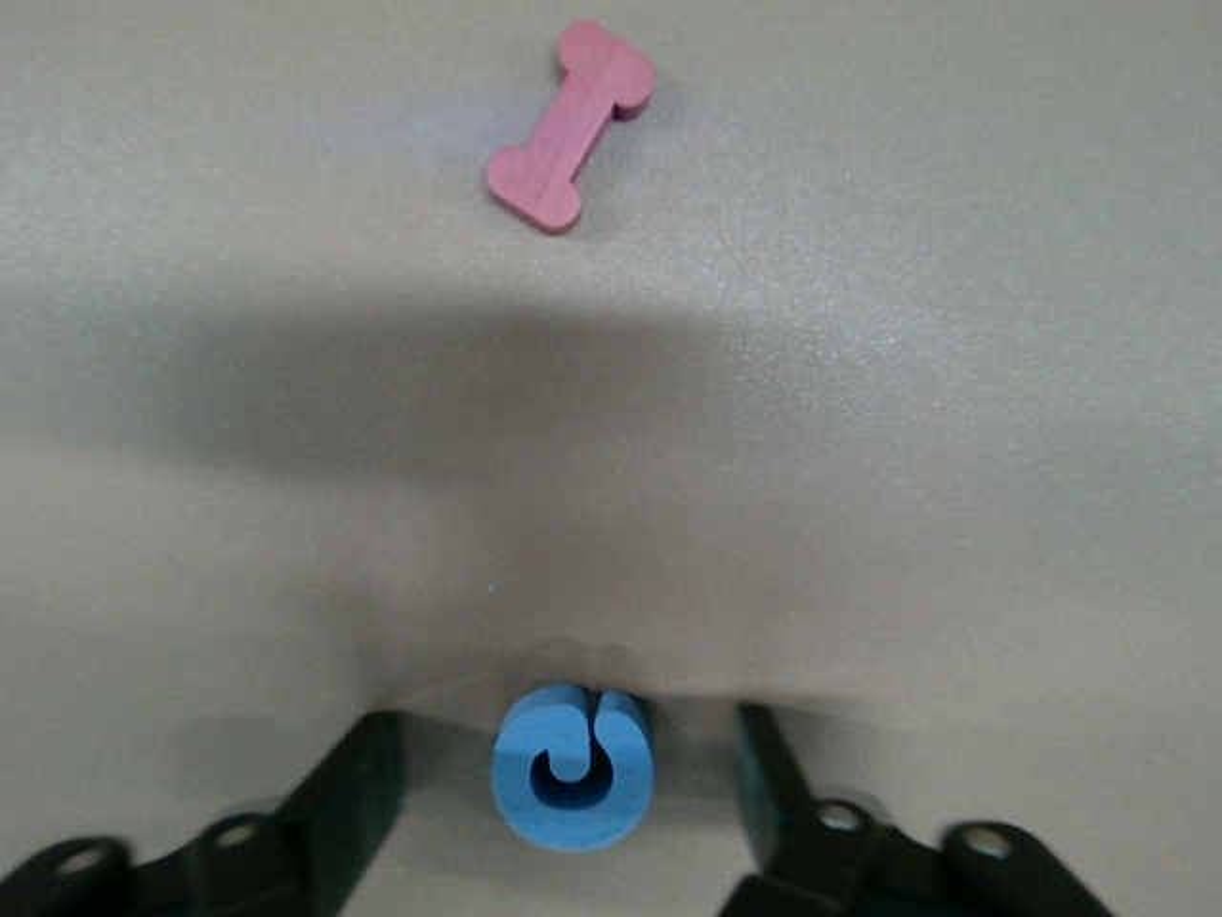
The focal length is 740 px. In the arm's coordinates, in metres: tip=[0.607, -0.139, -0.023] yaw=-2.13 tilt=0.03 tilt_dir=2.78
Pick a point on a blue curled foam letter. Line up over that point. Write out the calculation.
Blue curled foam letter: at (573, 770)
Spot straight below the gripper: (566, 730)
Gap right in the picture ≈ 0.002 m
Gap up in the picture ≈ 0.004 m
Picture right, in the arm's axes = (cos(yaw), sin(yaw)) = (cos(-2.13), sin(-2.13)) = (-0.531, -0.848)
Picture up, in the arm's axes = (-sin(yaw), cos(yaw)) = (0.848, -0.531)
Move = gap right × picture right + gap up × picture up = 0.002 × (-0.531, -0.848) + 0.004 × (0.848, -0.531) = (0.002, -0.004) m
New position = tip + move = (0.607, -0.139) + (0.002, -0.004) = (0.609, -0.143) m
Distance to move = √(0.002² + (-0.004)²) = 0.004 m
Lined up to begin with (within 0.02 m)? 0.004 < 0.02, so yes
